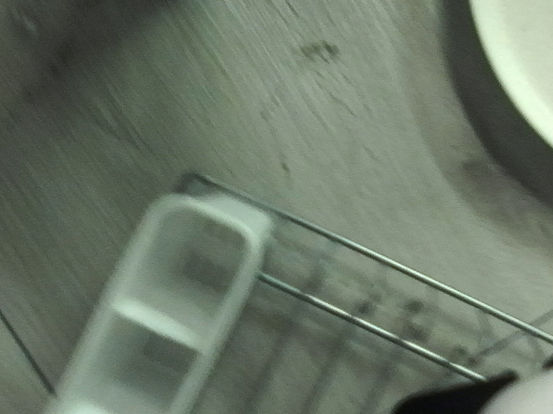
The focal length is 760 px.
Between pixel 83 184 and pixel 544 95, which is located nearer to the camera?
pixel 544 95

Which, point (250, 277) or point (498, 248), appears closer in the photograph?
point (250, 277)

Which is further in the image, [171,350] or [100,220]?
[100,220]

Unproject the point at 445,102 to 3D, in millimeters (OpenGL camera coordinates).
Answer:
(84, 53, -371)

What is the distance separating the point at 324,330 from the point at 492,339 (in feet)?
0.280

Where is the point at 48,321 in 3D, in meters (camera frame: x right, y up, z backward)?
(-0.115, -0.059, -0.405)

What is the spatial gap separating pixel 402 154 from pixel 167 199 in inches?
5.41

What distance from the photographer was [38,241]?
403mm

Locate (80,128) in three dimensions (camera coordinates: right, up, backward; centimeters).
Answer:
(-9.7, 4.0, -39.6)

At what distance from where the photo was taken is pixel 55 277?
403 mm

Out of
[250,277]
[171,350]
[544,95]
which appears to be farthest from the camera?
[544,95]

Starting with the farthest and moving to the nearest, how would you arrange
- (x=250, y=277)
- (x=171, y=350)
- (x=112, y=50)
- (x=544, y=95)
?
(x=112, y=50)
(x=544, y=95)
(x=171, y=350)
(x=250, y=277)

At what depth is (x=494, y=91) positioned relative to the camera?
368mm

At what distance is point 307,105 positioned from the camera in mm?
380

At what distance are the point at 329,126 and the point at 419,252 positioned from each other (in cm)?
7.8

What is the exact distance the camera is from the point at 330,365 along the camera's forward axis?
15.20 inches

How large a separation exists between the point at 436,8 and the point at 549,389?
319 millimetres

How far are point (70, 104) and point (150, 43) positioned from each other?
51mm

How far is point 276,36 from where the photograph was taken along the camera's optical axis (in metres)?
0.380

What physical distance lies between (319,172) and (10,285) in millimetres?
168

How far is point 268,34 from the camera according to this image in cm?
38.0

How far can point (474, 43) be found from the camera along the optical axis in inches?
14.47

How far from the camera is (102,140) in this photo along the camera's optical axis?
395 millimetres
